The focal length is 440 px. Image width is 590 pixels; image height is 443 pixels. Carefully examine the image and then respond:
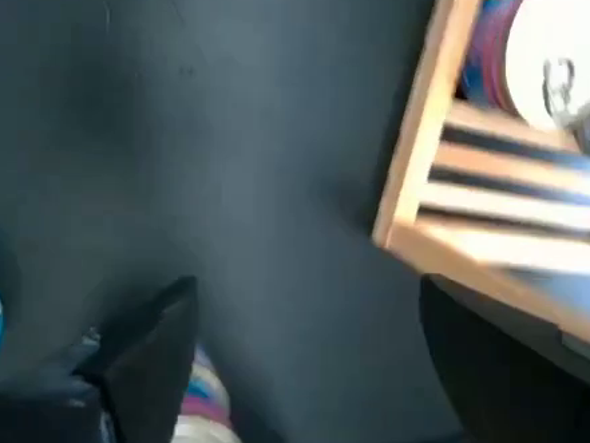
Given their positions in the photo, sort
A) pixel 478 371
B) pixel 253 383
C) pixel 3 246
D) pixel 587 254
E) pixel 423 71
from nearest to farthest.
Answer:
1. pixel 478 371
2. pixel 3 246
3. pixel 423 71
4. pixel 253 383
5. pixel 587 254

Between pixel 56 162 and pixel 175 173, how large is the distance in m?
0.060

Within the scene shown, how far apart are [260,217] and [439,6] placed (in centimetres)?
16.2

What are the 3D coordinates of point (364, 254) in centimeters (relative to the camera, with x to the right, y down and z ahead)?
(4.6, 2.2, 29.7)

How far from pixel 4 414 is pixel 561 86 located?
0.271m

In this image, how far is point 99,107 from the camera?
21.3 centimetres

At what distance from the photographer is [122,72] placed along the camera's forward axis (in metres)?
0.211

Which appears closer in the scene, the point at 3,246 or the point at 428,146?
the point at 3,246

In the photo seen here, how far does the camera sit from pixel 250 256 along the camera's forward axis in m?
0.268

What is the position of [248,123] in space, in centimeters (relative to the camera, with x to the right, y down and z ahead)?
(-2.6, -5.4, 24.1)

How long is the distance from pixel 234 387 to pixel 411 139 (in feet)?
0.655

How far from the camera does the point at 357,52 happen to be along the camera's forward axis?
0.819 ft

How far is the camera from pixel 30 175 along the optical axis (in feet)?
0.694

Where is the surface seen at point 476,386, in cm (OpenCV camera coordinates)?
(3.4, 3.1, 8.4)

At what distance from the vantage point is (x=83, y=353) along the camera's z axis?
66 mm

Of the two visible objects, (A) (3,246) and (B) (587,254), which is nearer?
(A) (3,246)

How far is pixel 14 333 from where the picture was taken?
0.234 m

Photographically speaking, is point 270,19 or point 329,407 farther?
point 329,407

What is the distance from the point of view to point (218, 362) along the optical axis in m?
0.285

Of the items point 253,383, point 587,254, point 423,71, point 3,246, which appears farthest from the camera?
point 587,254

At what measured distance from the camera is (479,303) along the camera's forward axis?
0.282 ft

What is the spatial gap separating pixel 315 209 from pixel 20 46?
0.579 ft

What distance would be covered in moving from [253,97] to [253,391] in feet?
0.649
